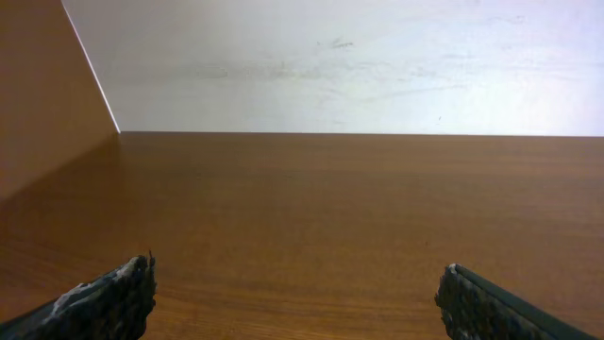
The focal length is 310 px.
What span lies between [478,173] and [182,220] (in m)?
0.439

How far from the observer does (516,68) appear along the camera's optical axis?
20.26 inches

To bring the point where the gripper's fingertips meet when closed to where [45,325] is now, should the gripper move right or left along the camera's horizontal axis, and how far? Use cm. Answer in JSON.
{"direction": "left", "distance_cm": 4.8}

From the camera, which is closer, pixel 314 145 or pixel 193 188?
pixel 193 188

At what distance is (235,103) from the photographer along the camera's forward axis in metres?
0.633

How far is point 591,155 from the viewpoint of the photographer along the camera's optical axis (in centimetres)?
49.3

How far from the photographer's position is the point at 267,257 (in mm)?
343

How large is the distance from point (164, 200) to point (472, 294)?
0.450 metres

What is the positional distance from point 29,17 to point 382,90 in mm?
636

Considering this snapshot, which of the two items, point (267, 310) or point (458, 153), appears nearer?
point (267, 310)

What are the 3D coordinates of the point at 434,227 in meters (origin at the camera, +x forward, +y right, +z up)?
(0.370, 0.160, -0.068)

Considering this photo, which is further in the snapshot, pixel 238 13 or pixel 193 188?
pixel 238 13

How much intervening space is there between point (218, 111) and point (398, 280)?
0.499m

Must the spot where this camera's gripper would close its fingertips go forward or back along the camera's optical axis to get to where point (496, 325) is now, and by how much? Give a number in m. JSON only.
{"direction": "back", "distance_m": 0.023}

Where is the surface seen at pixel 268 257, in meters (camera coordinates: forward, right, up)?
(0.343, -0.038, -0.097)

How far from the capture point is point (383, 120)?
1.964 feet

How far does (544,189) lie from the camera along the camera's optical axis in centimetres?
42.1

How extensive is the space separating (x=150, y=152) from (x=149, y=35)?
227mm

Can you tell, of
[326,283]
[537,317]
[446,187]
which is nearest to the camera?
[537,317]

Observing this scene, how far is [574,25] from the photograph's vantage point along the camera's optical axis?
473 millimetres

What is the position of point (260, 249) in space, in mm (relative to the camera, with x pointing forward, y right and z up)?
(354, -48, -91)

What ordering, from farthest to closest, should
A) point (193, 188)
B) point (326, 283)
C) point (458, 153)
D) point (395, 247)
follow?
point (458, 153), point (193, 188), point (395, 247), point (326, 283)

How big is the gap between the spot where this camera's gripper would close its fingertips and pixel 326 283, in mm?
228

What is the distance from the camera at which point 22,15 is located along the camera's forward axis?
1.696 ft

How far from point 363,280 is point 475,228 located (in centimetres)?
16.0

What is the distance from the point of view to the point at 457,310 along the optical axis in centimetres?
9.0

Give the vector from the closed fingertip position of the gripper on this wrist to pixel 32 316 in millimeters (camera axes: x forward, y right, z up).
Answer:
(-35, -53, 5)
